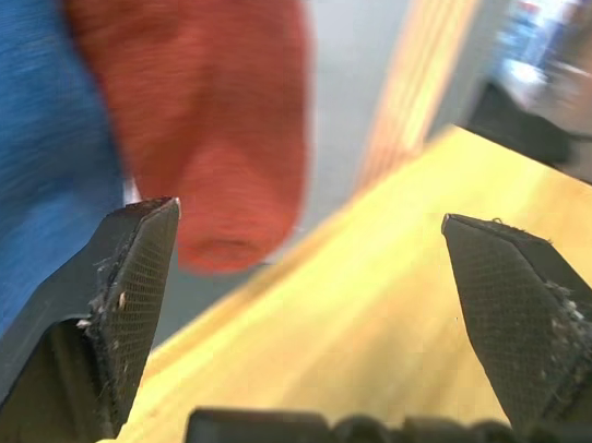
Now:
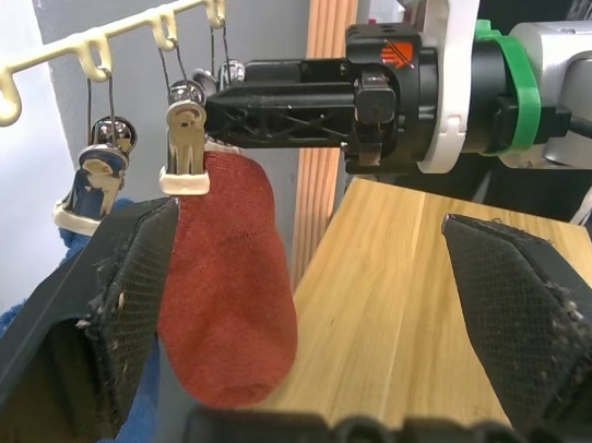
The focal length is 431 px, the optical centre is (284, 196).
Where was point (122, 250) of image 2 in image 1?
on the gripper
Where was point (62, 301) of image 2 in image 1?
on the gripper
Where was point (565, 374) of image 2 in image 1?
on the gripper
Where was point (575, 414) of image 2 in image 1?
on the gripper
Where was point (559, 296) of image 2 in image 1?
on the gripper
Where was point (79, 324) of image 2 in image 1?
on the gripper
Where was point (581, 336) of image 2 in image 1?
on the gripper
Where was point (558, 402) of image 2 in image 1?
on the gripper
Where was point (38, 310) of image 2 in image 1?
on the gripper
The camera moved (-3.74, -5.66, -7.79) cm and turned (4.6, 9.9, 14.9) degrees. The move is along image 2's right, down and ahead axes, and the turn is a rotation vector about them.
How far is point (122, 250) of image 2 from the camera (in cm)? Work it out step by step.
Match in image 1: it moves with the camera, so can't triangulate
Depth by eye ≈ 7.3 cm
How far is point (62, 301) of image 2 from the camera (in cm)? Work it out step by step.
Match in image 1: it moves with the camera, so can't triangulate
Depth by eye ≈ 6.3 cm
